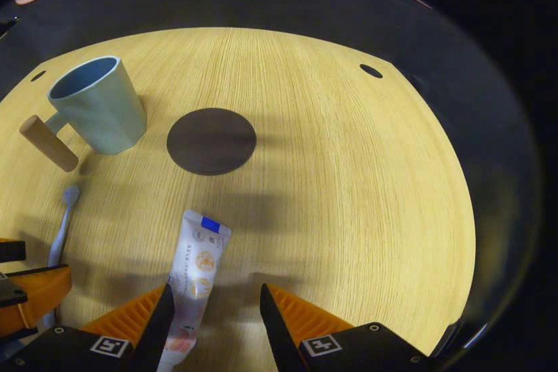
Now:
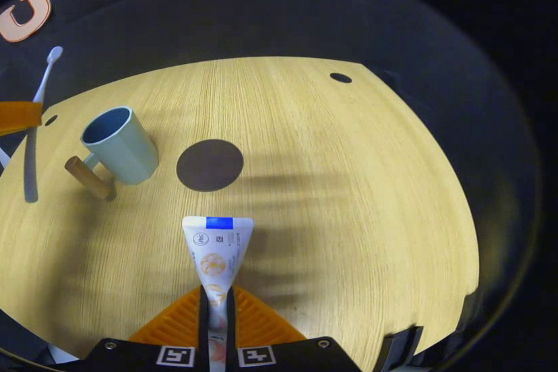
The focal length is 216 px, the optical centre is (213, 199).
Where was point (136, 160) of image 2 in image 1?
[116, 123]
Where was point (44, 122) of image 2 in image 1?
[31, 78]
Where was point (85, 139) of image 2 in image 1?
[53, 93]
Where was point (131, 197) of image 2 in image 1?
[104, 168]
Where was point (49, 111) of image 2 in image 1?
[40, 66]
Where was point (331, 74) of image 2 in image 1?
[361, 65]
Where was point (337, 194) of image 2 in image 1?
[364, 202]
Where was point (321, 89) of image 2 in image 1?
[351, 77]
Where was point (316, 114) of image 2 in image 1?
[345, 101]
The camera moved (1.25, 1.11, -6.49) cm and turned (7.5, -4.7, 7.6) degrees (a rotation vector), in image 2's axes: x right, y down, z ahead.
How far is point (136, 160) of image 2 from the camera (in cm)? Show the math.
Match in image 1: (116, 123)
Lens distortion: too large to triangulate
Estimated depth ≈ 25.0 cm
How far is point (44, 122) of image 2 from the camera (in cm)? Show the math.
Match in image 1: (31, 78)
Lens distortion: too large to triangulate
Estimated depth ≈ 50.0 cm
